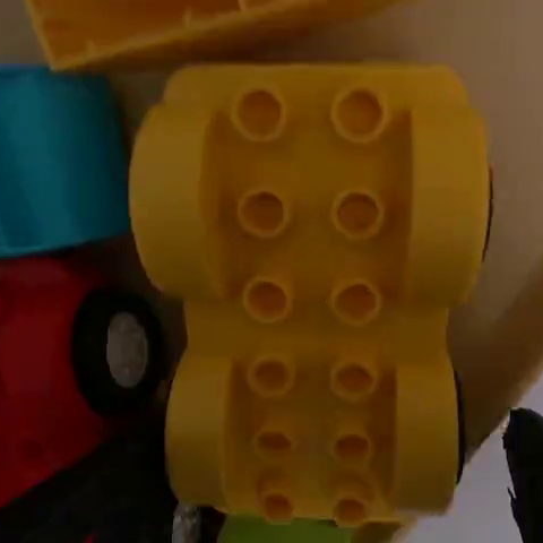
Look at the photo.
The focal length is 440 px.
### Would a coin placed midway between the yellow chassis at (315, 329) and the orange block at (191, 24) be on the right of the orange block at (191, 24) in the photo?
(1) yes
(2) no
1

### Which side of the yellow chassis at (315, 329), right or left from the camera's view, is farther from the orange block at (191, 24) for a hand to reach in?
(1) right
(2) left
1

### Scanning this photo from bottom to top, which do you reach first, the orange block at (191, 24) or the yellow chassis at (315, 329)?
(1) the orange block
(2) the yellow chassis
2

